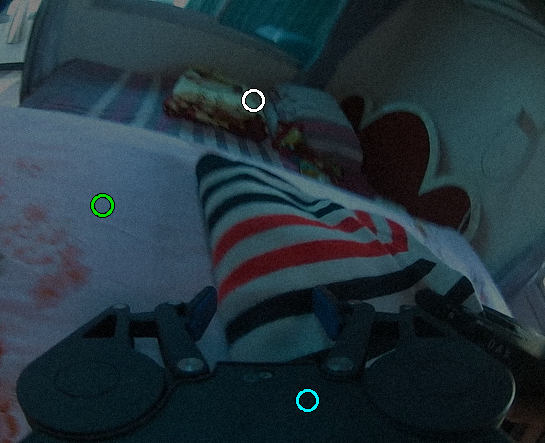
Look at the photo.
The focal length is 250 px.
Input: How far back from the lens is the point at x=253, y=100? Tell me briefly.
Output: Depth: 118.2 cm.
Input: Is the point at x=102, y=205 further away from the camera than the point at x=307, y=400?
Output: yes
